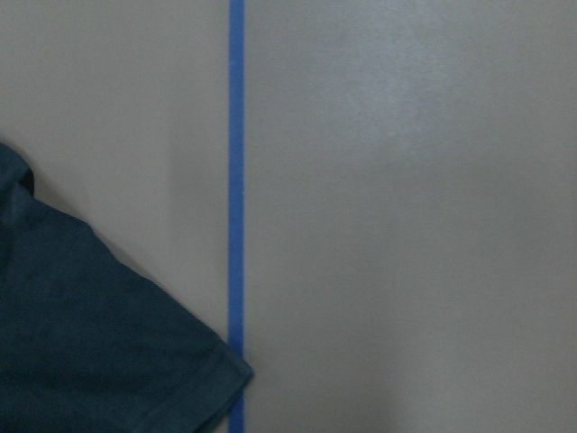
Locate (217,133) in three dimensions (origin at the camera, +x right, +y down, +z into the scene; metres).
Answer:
(-0.045, -0.051, 0.260)

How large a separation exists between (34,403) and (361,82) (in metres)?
0.280

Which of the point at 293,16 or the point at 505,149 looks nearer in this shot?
the point at 505,149

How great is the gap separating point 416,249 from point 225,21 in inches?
7.28

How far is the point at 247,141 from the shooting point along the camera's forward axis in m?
0.257

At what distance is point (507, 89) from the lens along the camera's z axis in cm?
23.5

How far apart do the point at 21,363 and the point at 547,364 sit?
12.15 inches

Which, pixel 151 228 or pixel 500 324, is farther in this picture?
pixel 151 228

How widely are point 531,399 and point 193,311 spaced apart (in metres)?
0.193

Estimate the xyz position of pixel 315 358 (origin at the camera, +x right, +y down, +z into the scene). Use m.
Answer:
(0.015, 0.082, 0.239)

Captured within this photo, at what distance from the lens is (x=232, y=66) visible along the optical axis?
0.862ft

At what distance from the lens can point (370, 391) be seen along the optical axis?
0.233 m

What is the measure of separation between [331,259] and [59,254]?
172 millimetres

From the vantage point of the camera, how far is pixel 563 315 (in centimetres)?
22.0

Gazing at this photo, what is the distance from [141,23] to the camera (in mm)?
277

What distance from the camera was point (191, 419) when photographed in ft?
0.790

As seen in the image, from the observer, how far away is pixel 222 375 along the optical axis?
0.243m

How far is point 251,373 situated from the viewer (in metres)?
0.241

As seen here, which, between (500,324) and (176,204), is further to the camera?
(176,204)

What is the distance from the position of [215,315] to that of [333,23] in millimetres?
192

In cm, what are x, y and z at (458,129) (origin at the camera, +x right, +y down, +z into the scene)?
(9.6, -4.9, 23.8)
